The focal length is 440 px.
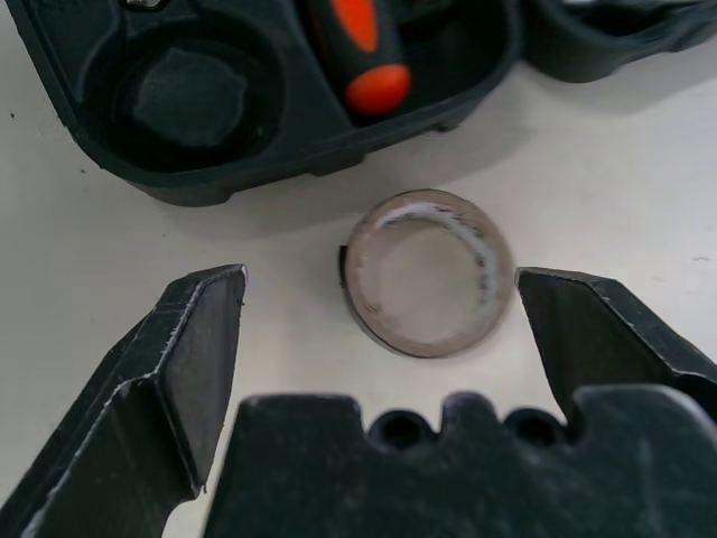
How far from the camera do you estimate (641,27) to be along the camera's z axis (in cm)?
15.2

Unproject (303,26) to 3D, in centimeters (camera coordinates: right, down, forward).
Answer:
(-1.6, -7.1, 13.3)

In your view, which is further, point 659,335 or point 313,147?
point 313,147

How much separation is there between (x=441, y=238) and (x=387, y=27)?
6.6 cm

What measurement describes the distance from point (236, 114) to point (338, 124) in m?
0.03

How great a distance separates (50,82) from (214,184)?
0.168 feet

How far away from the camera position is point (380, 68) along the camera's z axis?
13.0 centimetres

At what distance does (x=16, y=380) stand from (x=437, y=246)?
13.5 cm

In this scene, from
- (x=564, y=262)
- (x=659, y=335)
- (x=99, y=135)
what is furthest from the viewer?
(x=564, y=262)

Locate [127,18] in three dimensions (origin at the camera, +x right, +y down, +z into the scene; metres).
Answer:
(-0.066, -0.071, 0.128)

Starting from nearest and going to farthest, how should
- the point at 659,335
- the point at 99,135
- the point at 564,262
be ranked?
the point at 659,335 → the point at 99,135 → the point at 564,262

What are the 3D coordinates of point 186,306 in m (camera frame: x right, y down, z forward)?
(-0.027, 0.007, 0.072)

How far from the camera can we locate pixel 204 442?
0.07 m

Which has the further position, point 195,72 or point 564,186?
point 564,186

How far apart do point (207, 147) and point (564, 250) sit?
0.403 feet

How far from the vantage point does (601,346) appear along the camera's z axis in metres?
0.08

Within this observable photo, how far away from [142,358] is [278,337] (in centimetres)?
7.9

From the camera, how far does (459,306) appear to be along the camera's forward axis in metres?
0.14

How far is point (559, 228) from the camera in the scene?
0.519 ft

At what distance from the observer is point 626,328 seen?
0.07 metres

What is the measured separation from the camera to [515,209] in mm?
158

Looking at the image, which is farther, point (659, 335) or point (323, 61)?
point (323, 61)

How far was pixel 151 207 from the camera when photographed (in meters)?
0.14
